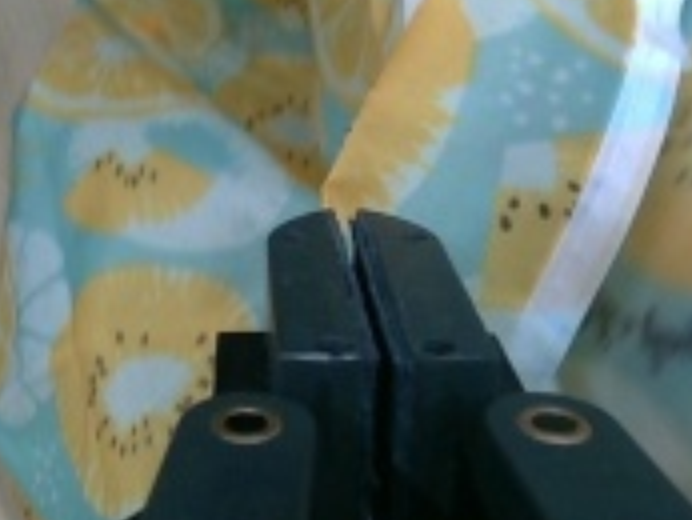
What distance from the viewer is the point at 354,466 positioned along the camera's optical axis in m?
0.081

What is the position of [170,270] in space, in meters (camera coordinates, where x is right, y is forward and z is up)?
(-0.042, 0.204, -0.002)

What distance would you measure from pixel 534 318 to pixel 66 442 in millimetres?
116

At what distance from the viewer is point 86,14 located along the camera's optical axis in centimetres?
26.9

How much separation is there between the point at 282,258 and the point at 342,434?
2.5 centimetres

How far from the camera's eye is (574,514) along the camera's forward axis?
61 mm

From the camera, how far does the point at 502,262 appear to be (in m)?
0.125

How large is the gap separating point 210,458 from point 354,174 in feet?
0.243

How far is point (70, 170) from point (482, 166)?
13.1 centimetres

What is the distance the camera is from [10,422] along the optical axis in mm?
197

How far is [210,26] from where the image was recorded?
0.867 feet

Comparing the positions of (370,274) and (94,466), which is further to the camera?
(94,466)

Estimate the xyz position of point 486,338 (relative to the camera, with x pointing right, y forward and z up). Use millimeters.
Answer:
(13, 83, -7)

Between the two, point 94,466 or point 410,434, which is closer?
point 410,434

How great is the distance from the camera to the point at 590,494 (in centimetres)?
6.3

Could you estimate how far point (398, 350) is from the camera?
0.270 ft

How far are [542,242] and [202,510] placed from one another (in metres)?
0.076

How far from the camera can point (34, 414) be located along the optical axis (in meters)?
0.195

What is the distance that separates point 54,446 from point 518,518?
150 mm

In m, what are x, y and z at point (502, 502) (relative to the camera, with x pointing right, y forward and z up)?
(0.012, 0.067, -0.018)
